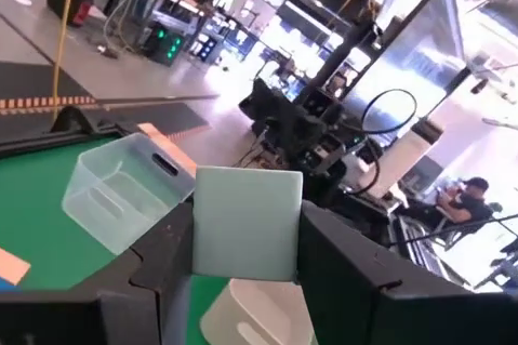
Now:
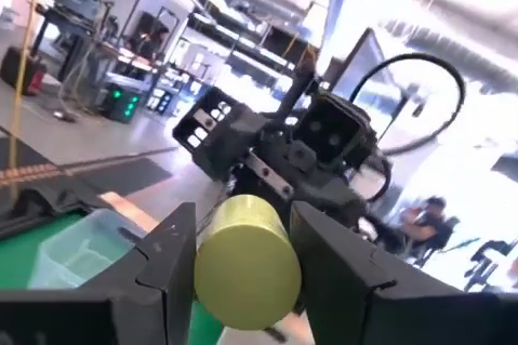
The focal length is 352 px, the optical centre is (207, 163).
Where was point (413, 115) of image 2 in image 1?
[473, 91]
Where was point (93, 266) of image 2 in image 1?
[127, 187]
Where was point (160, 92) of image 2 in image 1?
[204, 37]
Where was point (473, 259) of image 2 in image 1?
[503, 250]
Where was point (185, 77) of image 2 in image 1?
[232, 24]
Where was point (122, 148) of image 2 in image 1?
[160, 90]
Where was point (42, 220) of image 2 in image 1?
[81, 137]
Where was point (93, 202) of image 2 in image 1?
[130, 129]
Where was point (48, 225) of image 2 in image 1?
[86, 142]
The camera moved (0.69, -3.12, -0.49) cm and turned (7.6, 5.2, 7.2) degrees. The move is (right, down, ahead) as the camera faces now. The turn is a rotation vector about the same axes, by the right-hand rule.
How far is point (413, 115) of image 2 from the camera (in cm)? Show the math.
Match in image 1: (473, 91)
Lens distortion: small
Without the rotation = (473, 91) rotated by (-7.6, -5.2, -7.2) degrees = (414, 113)
Disparity in y = 113 - 115 = -2 px, too small to triangulate
Estimated depth ≈ 429.2 cm
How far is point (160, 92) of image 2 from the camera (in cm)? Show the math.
Match in image 1: (204, 37)
Lens distortion: small
Without the rotation = (204, 37) rotated by (-7.6, -5.2, -7.2) degrees = (160, 90)
Disparity in y = 90 - 92 = -2 px, too small to triangulate
Estimated depth ≈ 511.5 cm
